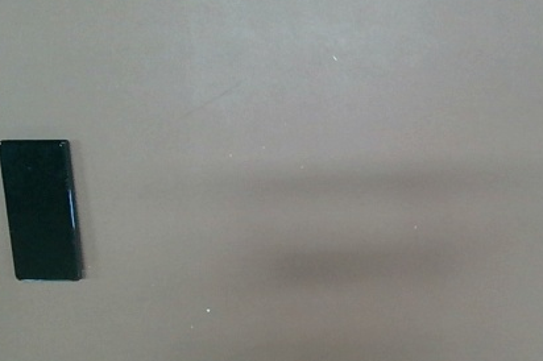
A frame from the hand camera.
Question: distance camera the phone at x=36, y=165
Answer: 54.1 centimetres.

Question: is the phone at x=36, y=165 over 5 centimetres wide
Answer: Yes

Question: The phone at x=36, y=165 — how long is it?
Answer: Best guess, 15.7 centimetres.

